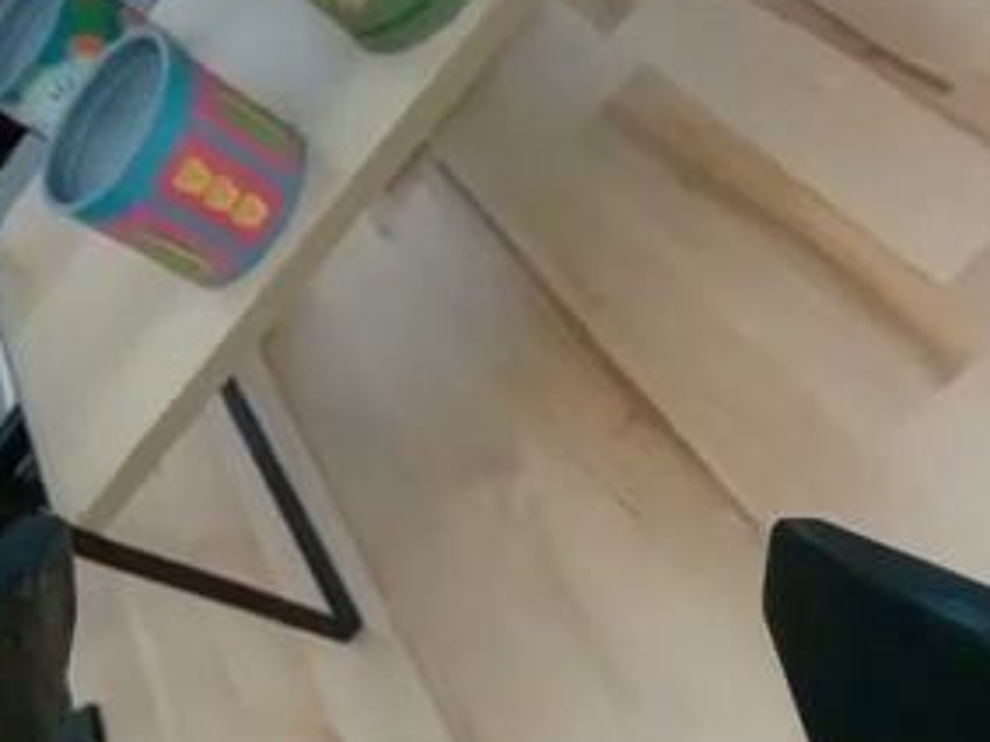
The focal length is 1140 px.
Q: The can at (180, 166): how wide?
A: 7.9 cm
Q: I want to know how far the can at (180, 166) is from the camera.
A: 34.0 cm
